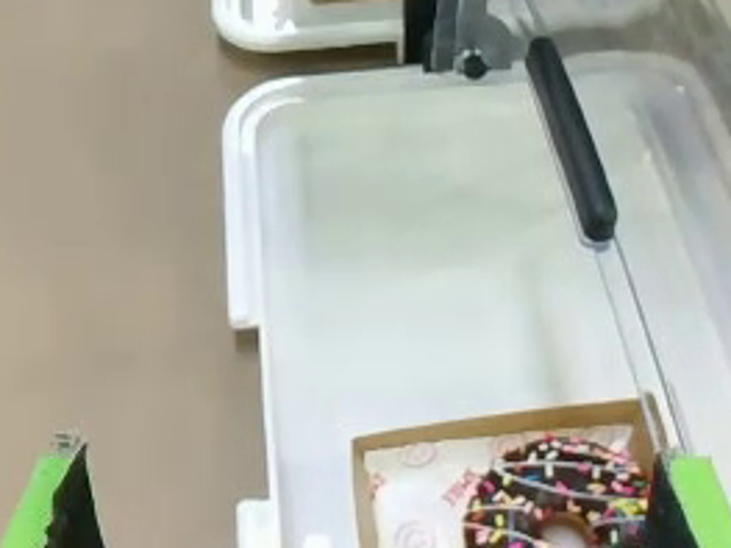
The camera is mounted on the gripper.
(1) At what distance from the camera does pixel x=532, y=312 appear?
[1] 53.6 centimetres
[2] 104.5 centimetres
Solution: 1
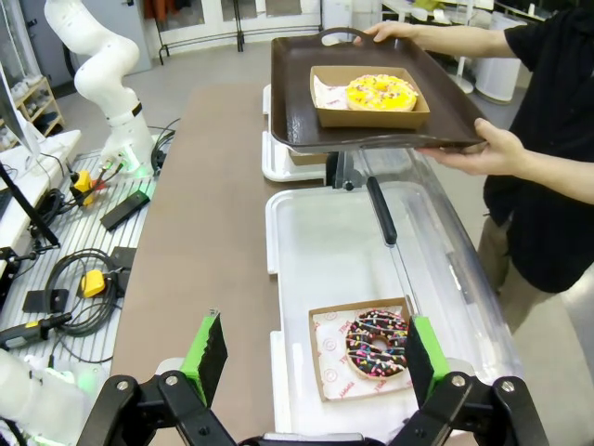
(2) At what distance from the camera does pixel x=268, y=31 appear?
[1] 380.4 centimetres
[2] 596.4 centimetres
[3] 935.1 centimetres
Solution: 1
